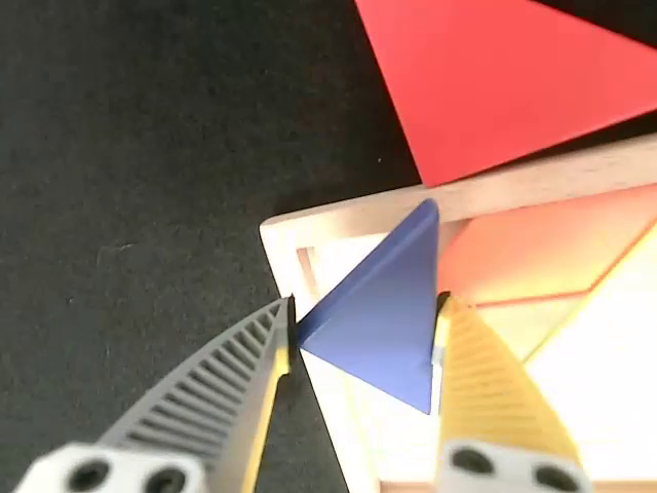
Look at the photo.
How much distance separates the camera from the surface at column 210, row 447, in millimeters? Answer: about 79 mm
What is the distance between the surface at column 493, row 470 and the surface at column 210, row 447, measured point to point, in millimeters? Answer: about 45 mm
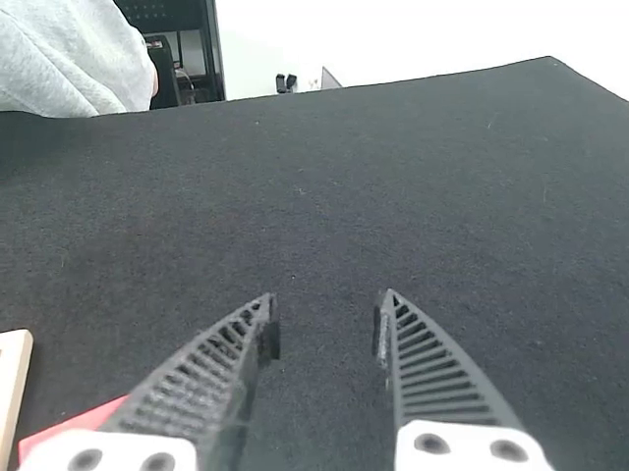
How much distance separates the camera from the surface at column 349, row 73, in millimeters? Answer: about 857 mm
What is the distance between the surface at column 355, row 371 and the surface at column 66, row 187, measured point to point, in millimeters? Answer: about 243 mm
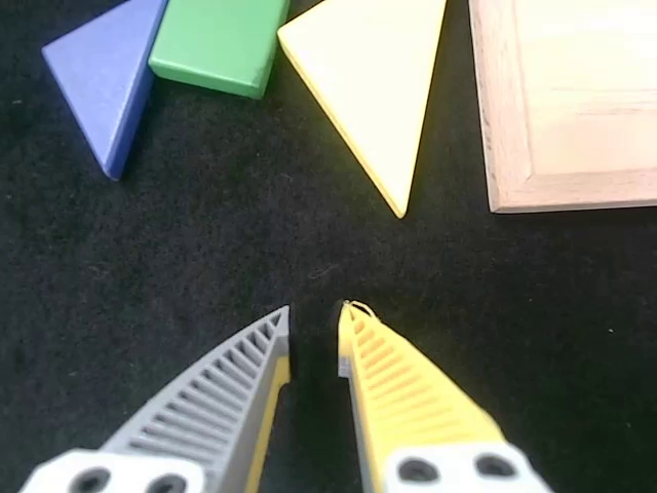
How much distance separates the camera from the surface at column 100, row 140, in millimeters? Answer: about 147 mm
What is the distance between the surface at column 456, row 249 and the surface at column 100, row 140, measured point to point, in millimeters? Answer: about 116 mm
